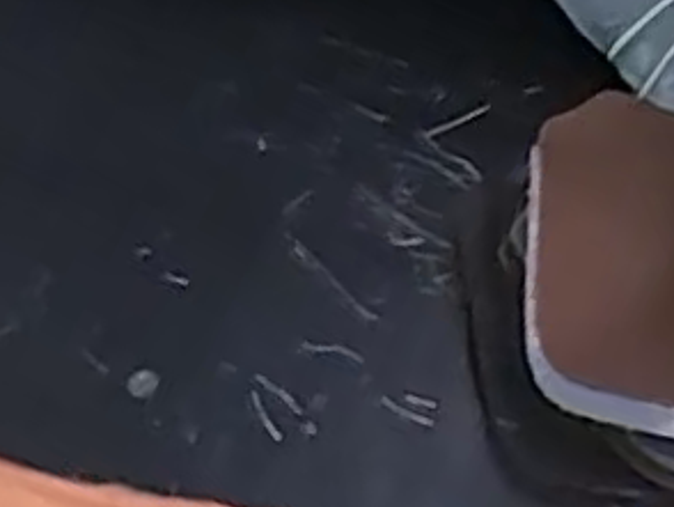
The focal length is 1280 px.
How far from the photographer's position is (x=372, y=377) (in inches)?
14.03

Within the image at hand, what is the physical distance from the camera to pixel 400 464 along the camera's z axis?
34.2cm

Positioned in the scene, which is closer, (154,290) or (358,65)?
(154,290)

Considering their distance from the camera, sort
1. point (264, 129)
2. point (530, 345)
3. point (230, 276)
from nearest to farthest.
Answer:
point (530, 345) < point (230, 276) < point (264, 129)

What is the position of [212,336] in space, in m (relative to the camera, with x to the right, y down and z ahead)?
(-0.035, 0.023, 0.361)

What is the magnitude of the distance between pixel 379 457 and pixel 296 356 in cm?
3.6

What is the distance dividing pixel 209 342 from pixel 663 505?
127 mm

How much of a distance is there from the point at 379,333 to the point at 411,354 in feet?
0.036

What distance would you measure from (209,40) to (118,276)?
0.342 feet

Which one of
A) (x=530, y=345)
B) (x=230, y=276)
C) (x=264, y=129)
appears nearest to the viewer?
(x=530, y=345)

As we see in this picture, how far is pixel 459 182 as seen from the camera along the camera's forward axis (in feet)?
1.301

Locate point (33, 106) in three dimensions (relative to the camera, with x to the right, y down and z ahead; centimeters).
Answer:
(-9.9, -4.7, 41.0)

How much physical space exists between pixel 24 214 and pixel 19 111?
43mm

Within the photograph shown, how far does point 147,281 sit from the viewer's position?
37.1cm

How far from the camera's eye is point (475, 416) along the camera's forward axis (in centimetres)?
35.0

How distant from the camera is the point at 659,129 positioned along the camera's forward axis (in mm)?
385

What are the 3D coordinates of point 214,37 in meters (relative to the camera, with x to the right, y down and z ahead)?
(-0.043, -0.075, 0.438)

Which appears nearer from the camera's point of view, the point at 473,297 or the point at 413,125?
the point at 473,297

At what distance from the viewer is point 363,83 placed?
0.423 meters

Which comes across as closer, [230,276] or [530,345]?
[530,345]

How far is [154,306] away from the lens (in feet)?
1.202

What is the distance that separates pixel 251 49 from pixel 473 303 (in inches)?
4.96

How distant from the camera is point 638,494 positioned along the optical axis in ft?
1.100
